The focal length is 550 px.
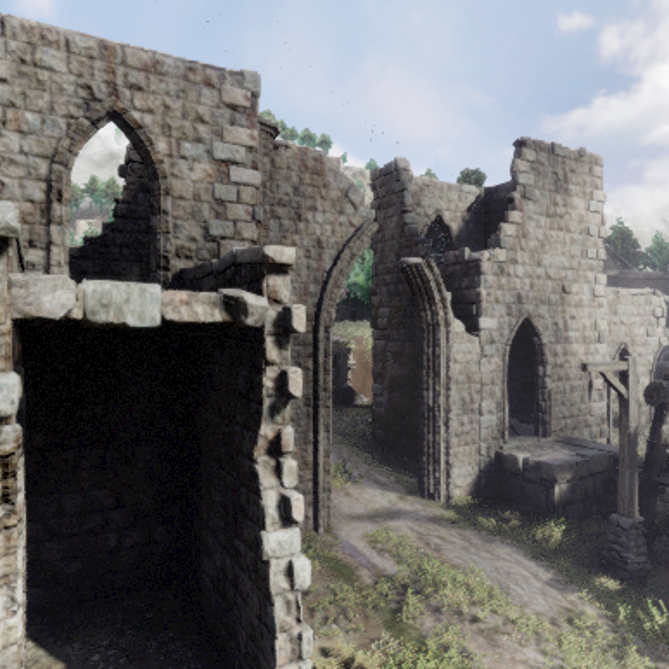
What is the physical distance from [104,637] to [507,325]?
42.0 ft

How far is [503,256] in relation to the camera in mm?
16617

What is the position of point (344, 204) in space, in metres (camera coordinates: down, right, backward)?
(-3.31, 0.31, -14.02)

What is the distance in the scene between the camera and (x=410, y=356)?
63.2ft

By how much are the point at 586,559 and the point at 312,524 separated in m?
6.50

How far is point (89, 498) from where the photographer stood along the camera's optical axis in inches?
431

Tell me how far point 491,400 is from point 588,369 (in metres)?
5.15

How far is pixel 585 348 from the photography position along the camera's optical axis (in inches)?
732

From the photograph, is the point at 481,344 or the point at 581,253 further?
the point at 581,253

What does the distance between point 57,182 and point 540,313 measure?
45.4ft

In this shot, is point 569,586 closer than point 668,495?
Yes

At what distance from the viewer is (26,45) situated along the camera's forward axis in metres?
10.4

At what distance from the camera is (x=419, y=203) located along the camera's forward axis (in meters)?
22.0

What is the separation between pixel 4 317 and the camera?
205 inches

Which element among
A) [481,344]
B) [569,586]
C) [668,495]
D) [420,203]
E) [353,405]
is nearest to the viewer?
[569,586]

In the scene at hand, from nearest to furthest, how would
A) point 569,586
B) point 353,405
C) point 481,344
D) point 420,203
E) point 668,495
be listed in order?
point 569,586 → point 668,495 → point 481,344 → point 420,203 → point 353,405

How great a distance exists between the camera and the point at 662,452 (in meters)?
12.8

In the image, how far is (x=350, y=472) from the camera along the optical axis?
1665 cm

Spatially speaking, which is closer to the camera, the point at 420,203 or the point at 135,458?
the point at 135,458

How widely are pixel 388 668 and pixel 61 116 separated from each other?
1116 centimetres

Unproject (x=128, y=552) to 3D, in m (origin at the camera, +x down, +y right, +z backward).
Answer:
(4.28, -4.01, -11.29)

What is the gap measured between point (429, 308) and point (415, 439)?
5628mm

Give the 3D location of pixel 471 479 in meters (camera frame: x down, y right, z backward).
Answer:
(4.26, 4.08, -16.15)
